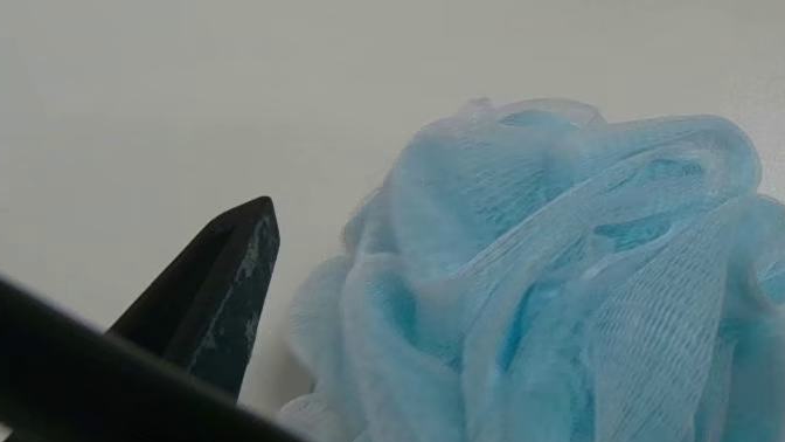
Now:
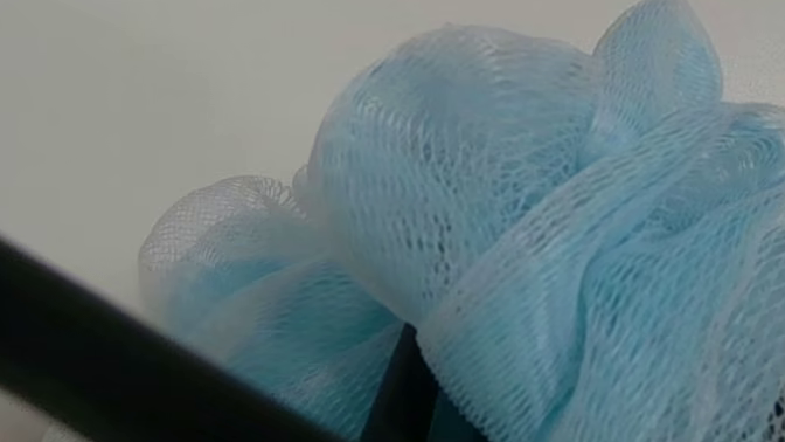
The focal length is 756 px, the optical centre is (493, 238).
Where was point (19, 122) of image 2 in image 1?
[115, 204]
